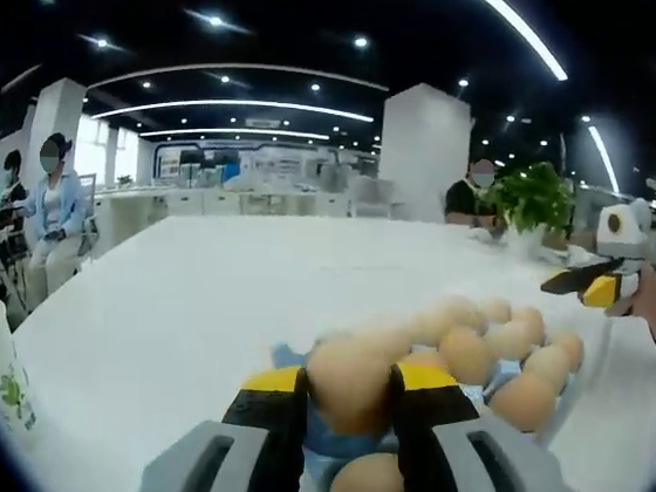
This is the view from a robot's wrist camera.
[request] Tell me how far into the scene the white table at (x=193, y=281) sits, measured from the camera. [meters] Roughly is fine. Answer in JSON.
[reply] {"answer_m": 0.3}
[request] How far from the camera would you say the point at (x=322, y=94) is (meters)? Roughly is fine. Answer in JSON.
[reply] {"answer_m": 4.0}
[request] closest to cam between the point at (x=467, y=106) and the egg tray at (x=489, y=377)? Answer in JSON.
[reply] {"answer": "egg tray at (x=489, y=377)"}
